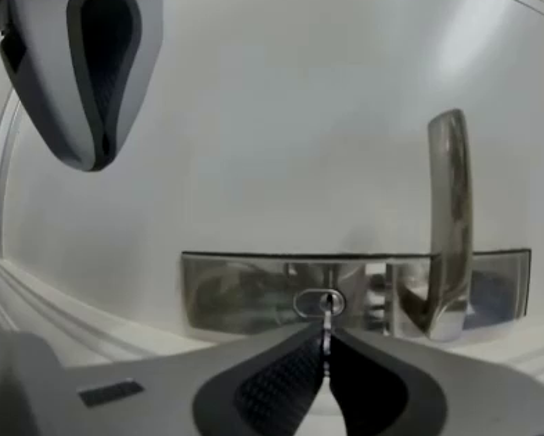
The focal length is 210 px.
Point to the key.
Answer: (328,310)
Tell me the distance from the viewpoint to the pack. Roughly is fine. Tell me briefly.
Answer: No pack in view, so I can't say.
